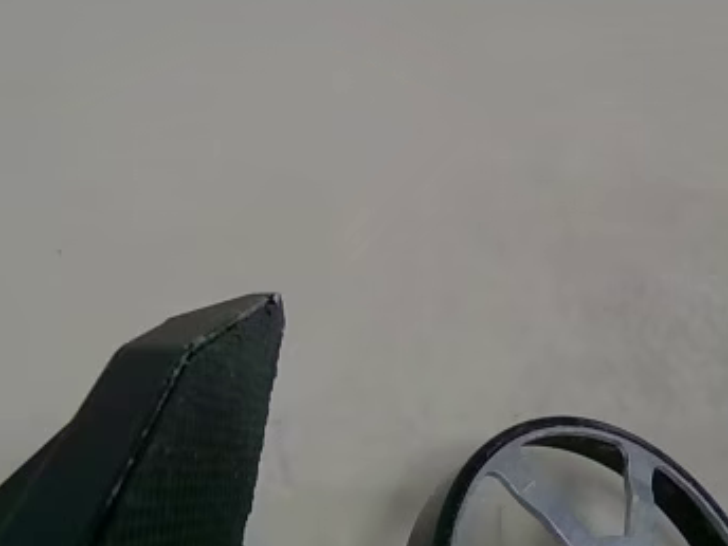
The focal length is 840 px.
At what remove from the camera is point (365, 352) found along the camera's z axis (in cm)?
18.5

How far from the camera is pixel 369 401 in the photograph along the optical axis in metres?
0.177

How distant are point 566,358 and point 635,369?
0.058ft

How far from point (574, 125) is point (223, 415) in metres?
0.212

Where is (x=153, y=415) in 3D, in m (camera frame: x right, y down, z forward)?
(-0.017, 0.012, 0.071)

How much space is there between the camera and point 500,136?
249mm

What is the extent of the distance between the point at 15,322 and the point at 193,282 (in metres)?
0.036

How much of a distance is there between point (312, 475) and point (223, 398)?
81mm

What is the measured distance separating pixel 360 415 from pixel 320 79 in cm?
12.1

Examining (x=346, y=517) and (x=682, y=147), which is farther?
(x=682, y=147)

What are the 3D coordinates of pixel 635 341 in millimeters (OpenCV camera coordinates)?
(67, 17, 200)

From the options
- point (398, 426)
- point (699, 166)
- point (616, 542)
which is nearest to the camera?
point (616, 542)

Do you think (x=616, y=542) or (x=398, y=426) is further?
(x=398, y=426)

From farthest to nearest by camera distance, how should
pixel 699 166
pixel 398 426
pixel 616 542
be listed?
pixel 699 166 > pixel 398 426 > pixel 616 542

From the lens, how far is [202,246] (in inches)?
7.77

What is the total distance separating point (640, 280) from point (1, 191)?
15.8 centimetres

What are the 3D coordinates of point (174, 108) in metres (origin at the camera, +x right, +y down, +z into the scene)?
(-0.051, -0.045, 0.233)

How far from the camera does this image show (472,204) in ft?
0.743

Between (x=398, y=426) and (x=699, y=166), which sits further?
(x=699, y=166)

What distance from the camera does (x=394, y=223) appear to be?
0.215m

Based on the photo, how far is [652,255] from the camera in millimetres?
226

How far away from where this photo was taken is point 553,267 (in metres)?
0.215

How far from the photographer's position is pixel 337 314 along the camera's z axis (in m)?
0.193
